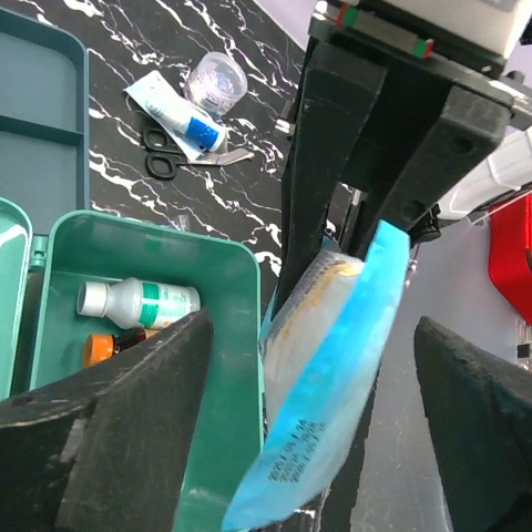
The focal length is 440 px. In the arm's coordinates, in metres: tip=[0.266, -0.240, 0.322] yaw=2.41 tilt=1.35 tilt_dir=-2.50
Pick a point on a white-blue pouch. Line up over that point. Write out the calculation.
White-blue pouch: pixel (313, 431)
Where the gripper would land: (287, 331)
Gap right in the picture ≈ -0.013 m, after correcting for the viewing angle (in raw pixels, the point is right of the landing spot)
Gap up in the picture ≈ -0.035 m
Picture right, in the arm's axes = (cos(yaw), sin(yaw)) = (cos(2.41), sin(2.41)) = (-0.744, 0.668)
Picture up, in the arm's axes = (-sin(yaw), cos(yaw)) = (-0.668, -0.744)
Move = gap right × picture right + gap up × picture up = -0.013 × (-0.744, 0.668) + (-0.035) × (-0.668, -0.744) = (0.033, 0.017) m
Goal = tip + move = (0.266, -0.240) + (0.033, 0.017) = (0.299, -0.223) m
Length of the move = √(0.033² + 0.017²) = 0.037 m
Already lined up (within 0.02 m)? 0.037 ≥ 0.02, so no
